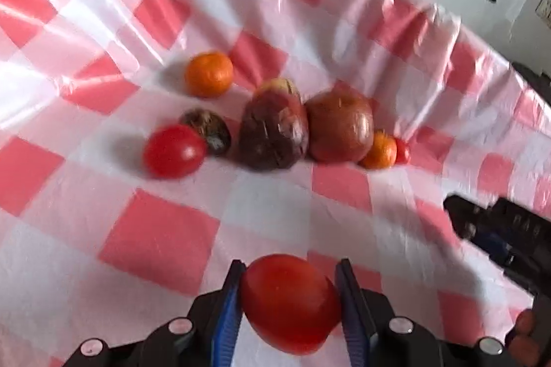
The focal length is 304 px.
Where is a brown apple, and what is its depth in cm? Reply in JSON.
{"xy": [340, 126], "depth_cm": 22.9}
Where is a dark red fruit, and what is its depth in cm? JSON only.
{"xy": [275, 131], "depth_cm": 19.7}
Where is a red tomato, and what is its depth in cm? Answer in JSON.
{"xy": [292, 304], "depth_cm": 9.8}
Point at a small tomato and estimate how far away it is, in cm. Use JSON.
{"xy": [402, 151], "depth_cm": 30.5}
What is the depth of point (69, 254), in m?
0.121
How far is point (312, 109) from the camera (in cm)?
23.4
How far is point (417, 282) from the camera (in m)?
0.207
